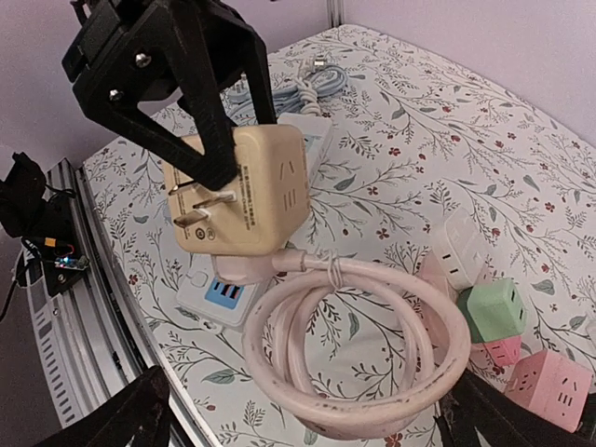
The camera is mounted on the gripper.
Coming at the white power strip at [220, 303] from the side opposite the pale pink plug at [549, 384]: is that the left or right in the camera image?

left

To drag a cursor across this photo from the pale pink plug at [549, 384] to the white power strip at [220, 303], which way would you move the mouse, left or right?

left

